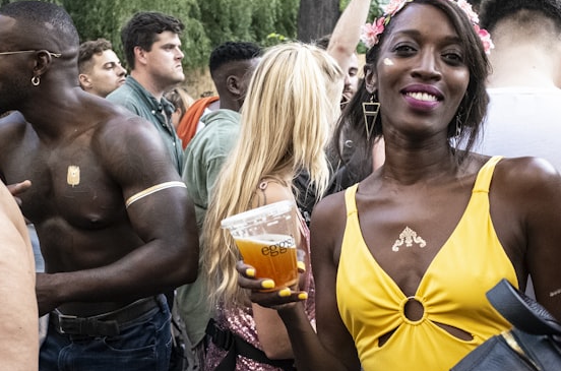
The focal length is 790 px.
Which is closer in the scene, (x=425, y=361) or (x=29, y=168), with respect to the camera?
(x=425, y=361)

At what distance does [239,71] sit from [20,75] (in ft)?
7.92

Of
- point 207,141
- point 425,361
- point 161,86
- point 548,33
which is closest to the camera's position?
point 425,361

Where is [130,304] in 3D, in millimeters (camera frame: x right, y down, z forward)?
(-588, 466, 3070)

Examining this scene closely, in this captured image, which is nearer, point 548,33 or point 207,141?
point 548,33

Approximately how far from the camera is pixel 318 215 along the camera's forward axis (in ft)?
7.97

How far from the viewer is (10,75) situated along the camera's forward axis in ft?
9.95

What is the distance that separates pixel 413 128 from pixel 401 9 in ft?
1.49

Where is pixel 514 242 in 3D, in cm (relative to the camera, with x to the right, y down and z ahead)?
(62, 15, 209)

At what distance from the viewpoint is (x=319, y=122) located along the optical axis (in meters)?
3.23

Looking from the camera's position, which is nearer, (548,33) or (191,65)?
(548,33)

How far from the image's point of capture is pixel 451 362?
2.02 m

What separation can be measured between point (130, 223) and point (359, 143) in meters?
0.94

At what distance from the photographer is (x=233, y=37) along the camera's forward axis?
1856 cm

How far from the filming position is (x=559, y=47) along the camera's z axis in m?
3.11

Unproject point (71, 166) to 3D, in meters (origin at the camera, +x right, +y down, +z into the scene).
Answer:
(-0.81, -0.07, 3.05)

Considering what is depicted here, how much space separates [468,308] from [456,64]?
80cm

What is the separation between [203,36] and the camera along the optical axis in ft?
57.8

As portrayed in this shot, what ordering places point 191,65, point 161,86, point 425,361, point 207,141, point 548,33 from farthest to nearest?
point 191,65 → point 161,86 → point 207,141 → point 548,33 → point 425,361

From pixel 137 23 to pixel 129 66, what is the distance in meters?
0.57

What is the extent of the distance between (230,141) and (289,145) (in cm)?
114

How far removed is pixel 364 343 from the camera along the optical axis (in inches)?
86.8

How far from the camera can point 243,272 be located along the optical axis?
206 cm
